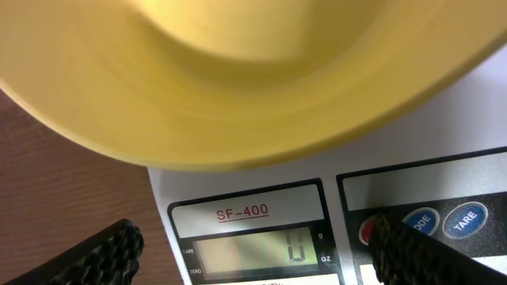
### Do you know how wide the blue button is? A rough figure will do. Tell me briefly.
1 cm wide.

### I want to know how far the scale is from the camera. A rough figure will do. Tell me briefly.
The depth is 10 cm.

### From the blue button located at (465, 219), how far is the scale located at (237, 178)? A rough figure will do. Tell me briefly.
About 8 cm, straight-line.

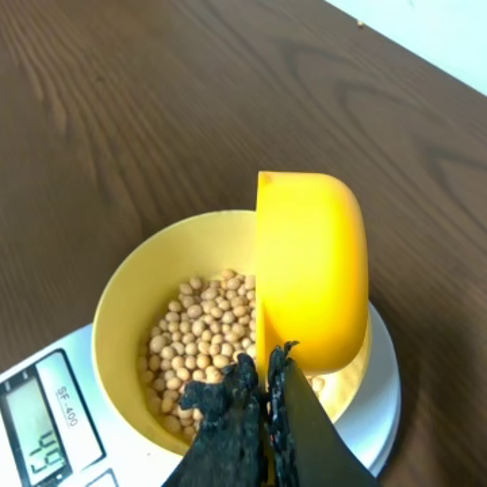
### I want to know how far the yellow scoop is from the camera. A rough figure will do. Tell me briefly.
The depth is 11 cm.

